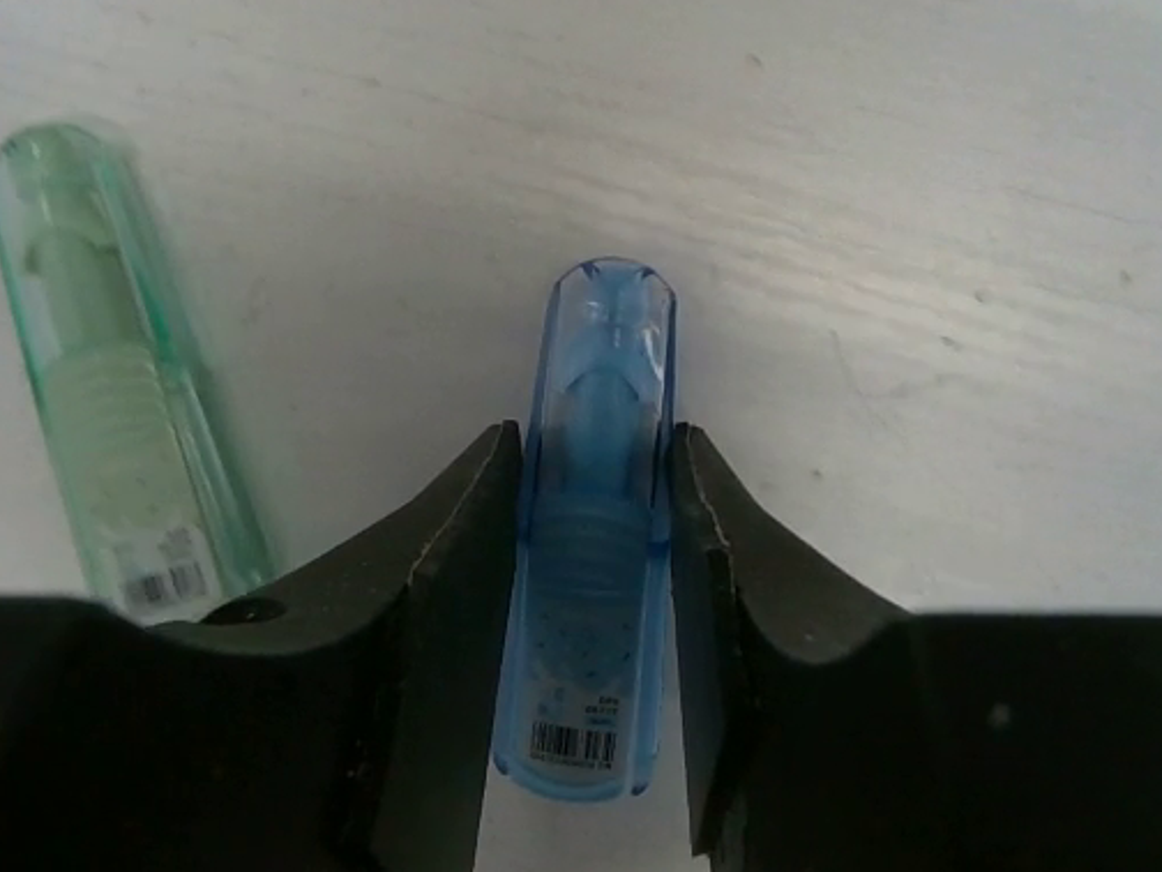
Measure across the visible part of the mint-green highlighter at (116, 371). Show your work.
Physical size ≈ 2.5 cm
Endpoints: (35, 400), (194, 344)
Apparent size = √((194 − 35)² + (400 − 344)²) = 169 px
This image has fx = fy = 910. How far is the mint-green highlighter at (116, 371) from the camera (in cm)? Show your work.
Depth = focal length × physical size / apparent size = 910 × 2.5 / 169 = 13.5 cm
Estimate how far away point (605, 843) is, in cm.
15.5
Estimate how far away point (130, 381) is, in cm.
13.9
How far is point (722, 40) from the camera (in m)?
0.149
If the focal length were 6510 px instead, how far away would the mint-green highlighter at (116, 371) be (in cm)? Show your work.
Depth = focal length × physical size / apparent size = 6510 × 2.5 / 169 = 96.3 cm
